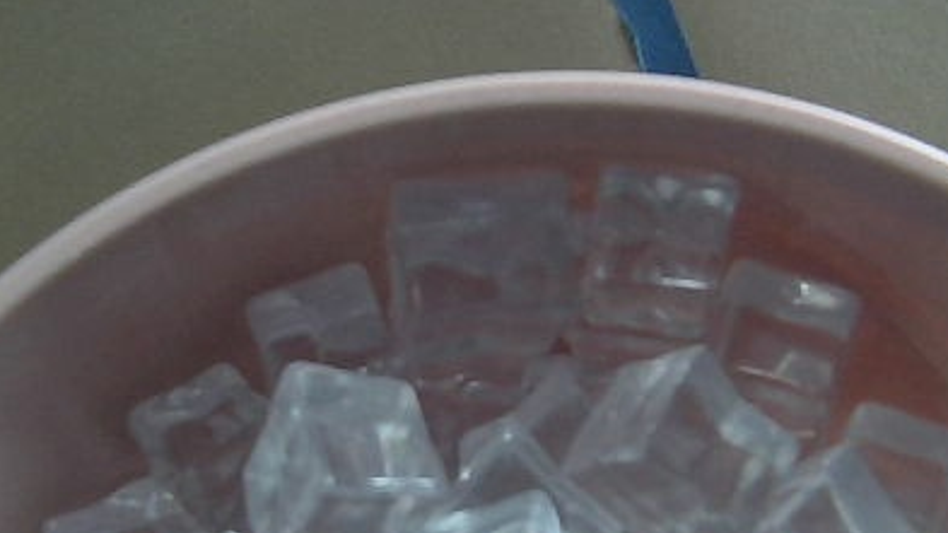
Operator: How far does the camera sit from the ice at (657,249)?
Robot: 0.149 m.
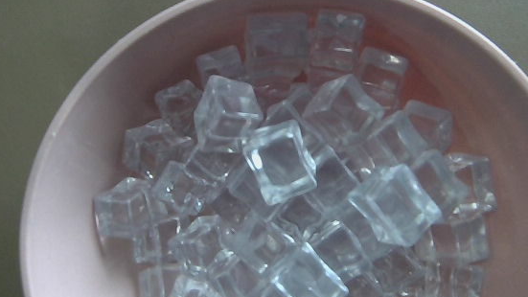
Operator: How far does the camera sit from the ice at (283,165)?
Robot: 0.172 m.
